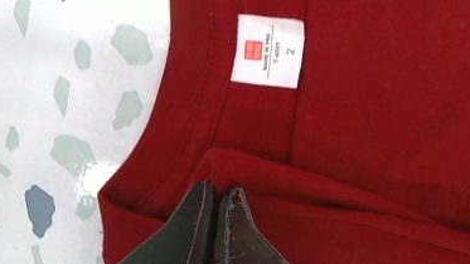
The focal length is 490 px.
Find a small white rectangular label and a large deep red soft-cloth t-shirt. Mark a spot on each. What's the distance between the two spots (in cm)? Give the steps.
Small white rectangular label: at (269, 57), depth ≈ 18.3 cm
Large deep red soft-cloth t-shirt: at (447, 155), depth ≈ 18.2 cm
Gap across the image ≈ 7.6 cm
Depth gap = 18.3 − 18.2 = 0.1 cm
Total distance = √(gap across the image² + depth gap²) = √(7.6² + 0.1²) = 7.6 cm
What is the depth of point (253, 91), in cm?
18.5
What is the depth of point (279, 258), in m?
0.09
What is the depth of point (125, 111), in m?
0.19
